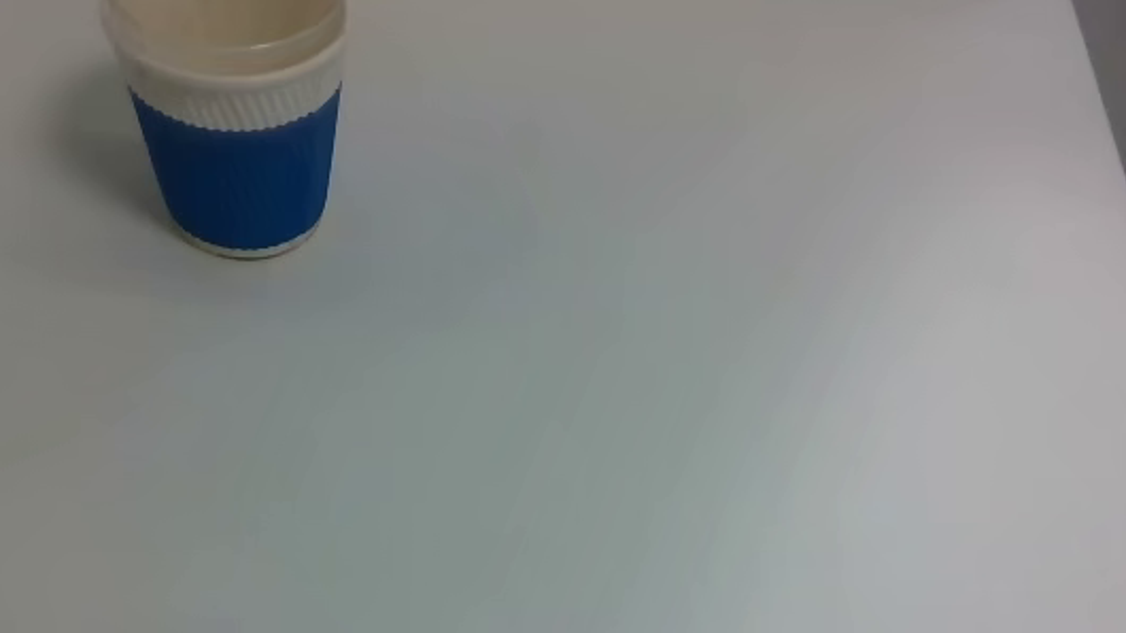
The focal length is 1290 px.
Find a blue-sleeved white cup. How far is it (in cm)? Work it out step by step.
Location: (230, 179)
Edge pixels: (134, 108), (336, 108)
Apparent span = 336 - 134 = 202 px
Physical span ~ 5.1 cm
Distance = focal length * physical span / apparent span = 1290 * 5.1 / 202 = 32.6 cm
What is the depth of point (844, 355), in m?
0.380
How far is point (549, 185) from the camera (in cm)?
41.0
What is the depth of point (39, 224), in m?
0.372
